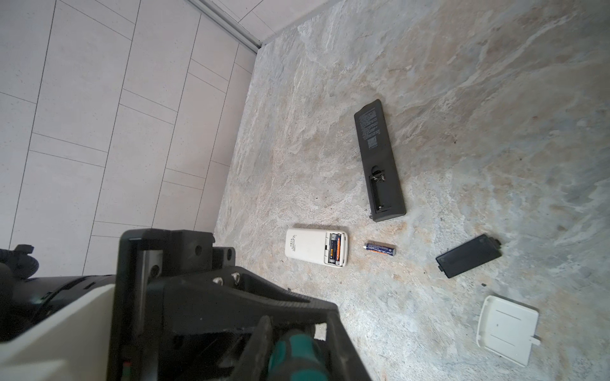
Input: From where the camera stands, is pixel (435, 290) or pixel (126, 119) closer?
[A] pixel (126, 119) [B] pixel (435, 290)
Output: B
Input: How far does pixel (511, 196) sit from pixel (84, 42)?
[A] 0.840 meters [B] 1.574 meters
Output: A
Input: Camera-wise, pixel (84, 42) or pixel (511, 196), which is closer?
[A] pixel (511, 196) [B] pixel (84, 42)
Output: A
Input: If you measured from the camera, would pixel (286, 170) or pixel (405, 262) be closer?
[A] pixel (405, 262) [B] pixel (286, 170)
Output: A
Input: Estimate, in the real 3D scene, the distance from pixel (405, 262) to pixel (286, 170).
[A] 1.124 meters [B] 0.581 meters [C] 0.300 meters
Output: C
Input: Guess how far pixel (362, 162) is from the lens.
[A] 0.171 meters [B] 0.348 meters
Output: B
Input: What's the length of the vector from pixel (362, 162) to pixel (435, 290)?
[A] 0.194 meters [B] 0.125 meters [C] 0.053 meters [D] 0.081 meters
Output: A
